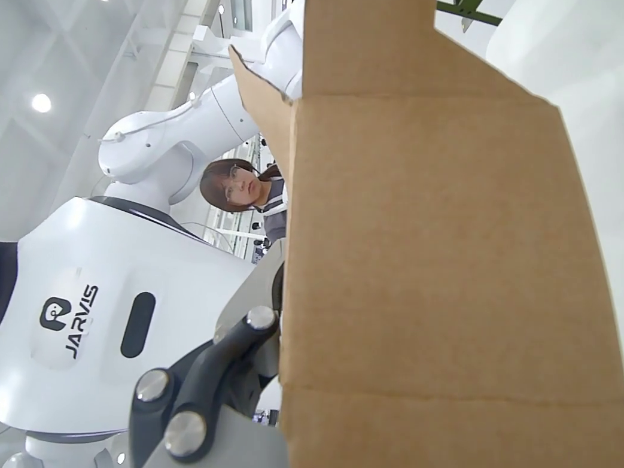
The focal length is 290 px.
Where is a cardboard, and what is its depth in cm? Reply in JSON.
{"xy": [456, 417], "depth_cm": 5.0}
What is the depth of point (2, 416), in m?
0.292
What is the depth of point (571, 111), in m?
0.289
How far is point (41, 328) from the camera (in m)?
0.271
